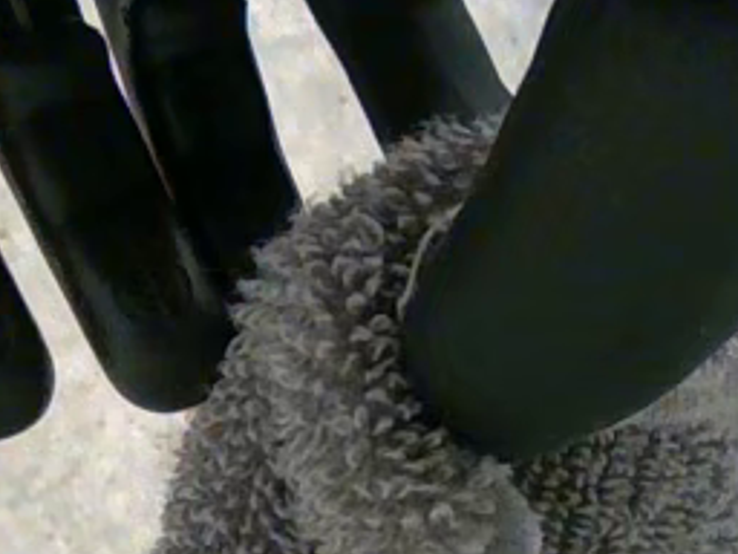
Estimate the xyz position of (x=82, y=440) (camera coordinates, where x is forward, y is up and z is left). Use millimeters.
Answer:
(719, -106, 186)

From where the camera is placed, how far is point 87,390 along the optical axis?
72.8 cm

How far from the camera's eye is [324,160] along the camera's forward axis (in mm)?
870

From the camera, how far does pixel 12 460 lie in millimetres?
690

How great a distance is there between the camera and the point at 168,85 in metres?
0.145

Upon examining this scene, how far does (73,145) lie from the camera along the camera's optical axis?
0.439 feet

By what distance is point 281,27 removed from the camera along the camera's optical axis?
865 millimetres

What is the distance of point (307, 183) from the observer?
33.67 inches

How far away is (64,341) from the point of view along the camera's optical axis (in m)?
0.723

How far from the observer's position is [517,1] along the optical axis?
102.3 centimetres
